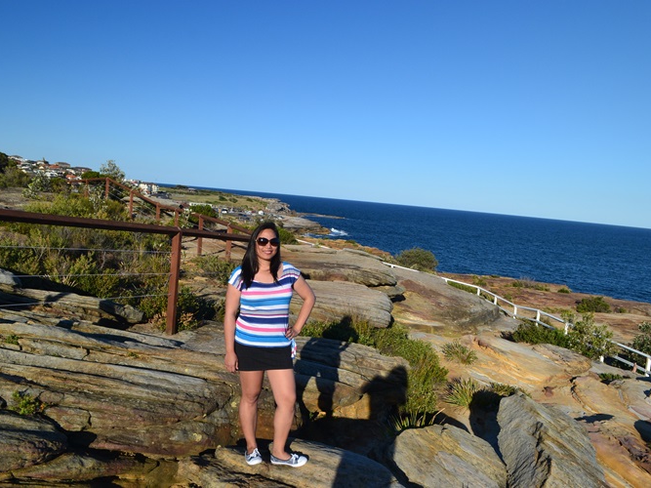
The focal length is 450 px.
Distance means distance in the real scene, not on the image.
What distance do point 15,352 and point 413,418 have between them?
4873mm

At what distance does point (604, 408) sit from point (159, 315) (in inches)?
310

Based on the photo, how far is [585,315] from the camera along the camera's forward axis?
14.0m

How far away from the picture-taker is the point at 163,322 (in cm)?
653

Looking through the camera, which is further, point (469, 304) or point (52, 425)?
point (469, 304)

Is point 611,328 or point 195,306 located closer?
point 195,306

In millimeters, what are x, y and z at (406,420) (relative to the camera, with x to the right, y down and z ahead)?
(1096, 2386, 6111)

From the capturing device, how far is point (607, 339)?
13.4m

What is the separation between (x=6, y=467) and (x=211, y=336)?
296cm

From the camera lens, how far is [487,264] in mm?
66317

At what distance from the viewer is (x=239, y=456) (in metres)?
3.99

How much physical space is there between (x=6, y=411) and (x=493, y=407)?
276 inches

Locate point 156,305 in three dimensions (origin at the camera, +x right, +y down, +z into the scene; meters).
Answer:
(-2.56, 0.94, 6.82)

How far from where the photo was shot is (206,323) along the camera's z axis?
678 cm

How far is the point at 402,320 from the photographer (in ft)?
40.6

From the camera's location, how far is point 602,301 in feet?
107

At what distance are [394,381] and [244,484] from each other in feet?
10.9

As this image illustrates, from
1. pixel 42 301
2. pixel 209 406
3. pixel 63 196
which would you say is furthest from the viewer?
pixel 63 196

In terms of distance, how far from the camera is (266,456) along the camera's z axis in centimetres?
406

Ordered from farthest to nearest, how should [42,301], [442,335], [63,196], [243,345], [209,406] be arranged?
[63,196] → [442,335] → [42,301] → [209,406] → [243,345]

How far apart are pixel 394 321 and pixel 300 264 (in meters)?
3.29

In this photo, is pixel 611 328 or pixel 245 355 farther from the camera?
pixel 611 328

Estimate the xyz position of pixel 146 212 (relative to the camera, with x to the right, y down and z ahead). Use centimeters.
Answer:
(-776, -137, 1957)
